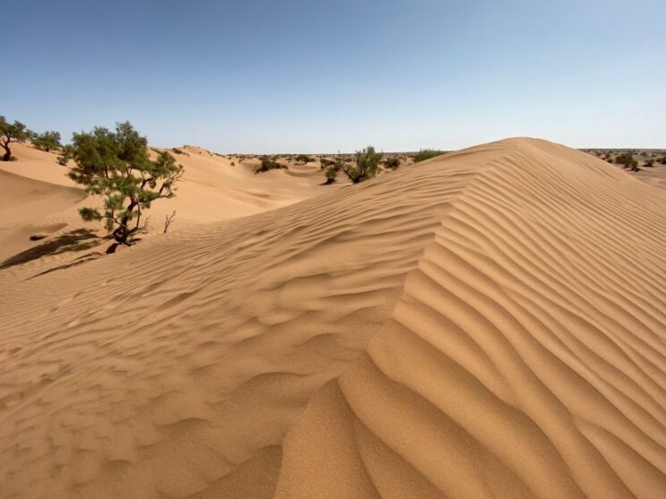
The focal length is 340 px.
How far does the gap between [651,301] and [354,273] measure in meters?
2.33

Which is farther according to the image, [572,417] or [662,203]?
[662,203]

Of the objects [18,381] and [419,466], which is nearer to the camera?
[419,466]

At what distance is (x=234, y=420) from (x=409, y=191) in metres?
3.04

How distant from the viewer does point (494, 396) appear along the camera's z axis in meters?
1.34

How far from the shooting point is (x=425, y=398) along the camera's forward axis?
1.29 meters

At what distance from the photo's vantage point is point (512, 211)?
124 inches

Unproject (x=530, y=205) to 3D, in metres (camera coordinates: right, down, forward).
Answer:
(2.08, -0.46, 3.57)

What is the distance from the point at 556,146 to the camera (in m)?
8.83

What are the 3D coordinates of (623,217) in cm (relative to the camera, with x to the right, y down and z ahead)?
(387, -42, 450)

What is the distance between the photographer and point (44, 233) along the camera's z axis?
9.72 m

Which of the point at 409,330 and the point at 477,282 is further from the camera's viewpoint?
the point at 477,282

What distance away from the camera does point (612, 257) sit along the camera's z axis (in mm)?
3100

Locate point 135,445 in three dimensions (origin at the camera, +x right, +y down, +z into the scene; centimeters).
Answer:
(-83, 82, 144)

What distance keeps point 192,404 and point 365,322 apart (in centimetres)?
86

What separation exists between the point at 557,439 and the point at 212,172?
32.6m

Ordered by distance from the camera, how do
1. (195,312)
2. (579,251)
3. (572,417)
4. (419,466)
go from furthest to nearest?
(579,251) > (195,312) > (572,417) > (419,466)

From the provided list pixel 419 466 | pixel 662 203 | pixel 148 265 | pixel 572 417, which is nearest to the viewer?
pixel 419 466

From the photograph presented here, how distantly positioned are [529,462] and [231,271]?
2.63m

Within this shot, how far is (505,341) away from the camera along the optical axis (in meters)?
1.62

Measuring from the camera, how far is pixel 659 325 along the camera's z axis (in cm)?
229

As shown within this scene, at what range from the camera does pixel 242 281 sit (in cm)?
273

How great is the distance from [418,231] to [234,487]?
6.22 ft
